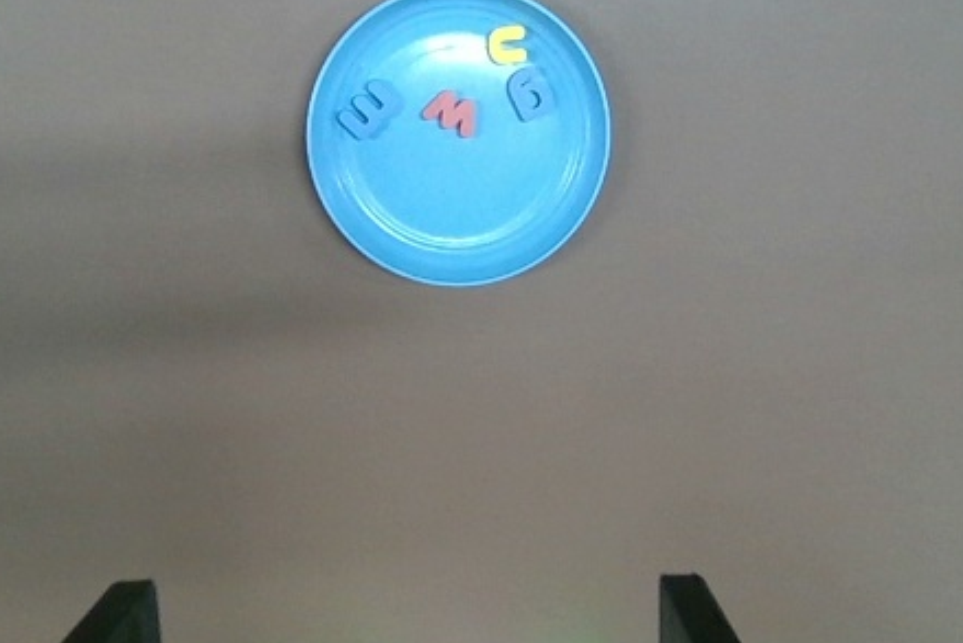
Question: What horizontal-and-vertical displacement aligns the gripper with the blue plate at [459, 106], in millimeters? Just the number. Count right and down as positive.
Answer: [9, -128]

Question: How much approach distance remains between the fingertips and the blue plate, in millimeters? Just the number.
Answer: 418

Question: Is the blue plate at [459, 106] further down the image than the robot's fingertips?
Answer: no

